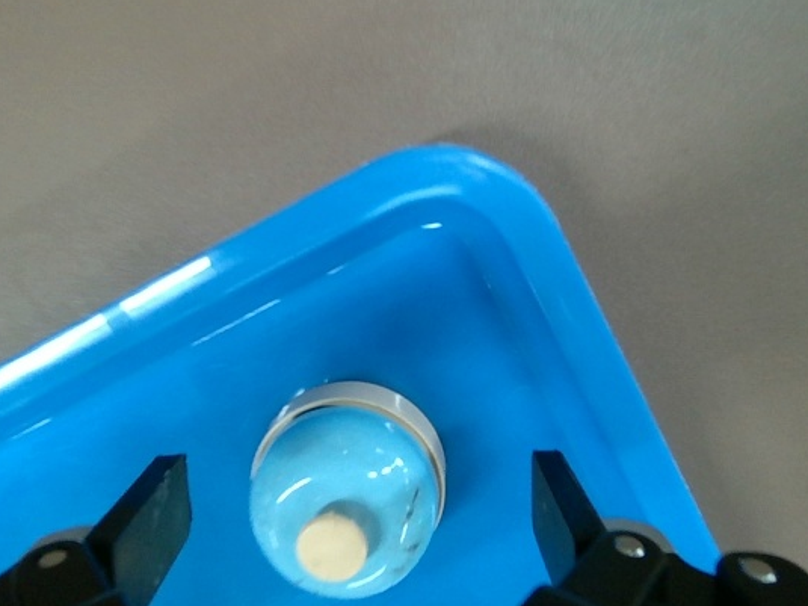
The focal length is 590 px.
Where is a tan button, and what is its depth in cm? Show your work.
Position in the image: (331, 543)
Opposite edges: (308, 524), (357, 573)
Size in the image = √((357 − 308)² + (573 − 524)²) = 69 px
Actual size ≈ 2.0 cm
Depth = focal length × actual size / size in the image = 590 × 2.0 / 69 = 17.1 cm
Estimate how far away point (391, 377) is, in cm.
19.9
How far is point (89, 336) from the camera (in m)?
0.167
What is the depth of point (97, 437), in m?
0.210
